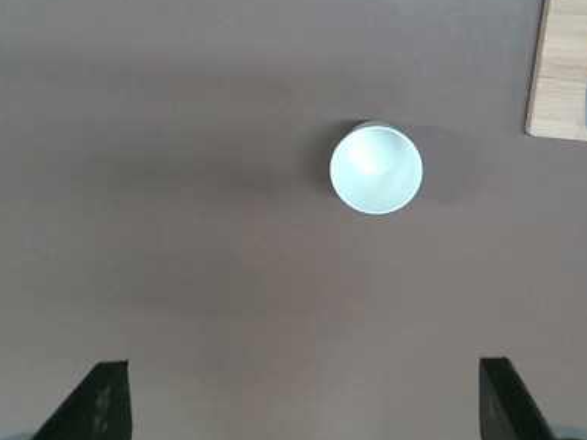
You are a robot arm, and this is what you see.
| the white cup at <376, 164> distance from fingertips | 397 mm |
